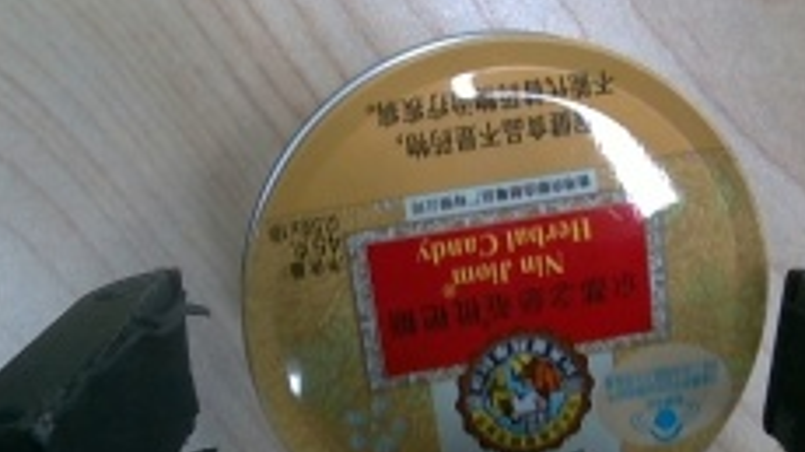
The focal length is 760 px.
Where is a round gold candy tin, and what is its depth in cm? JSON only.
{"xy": [505, 250], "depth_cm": 9.7}
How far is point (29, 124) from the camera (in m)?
0.11
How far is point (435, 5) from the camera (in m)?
0.11
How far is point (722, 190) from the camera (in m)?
0.08
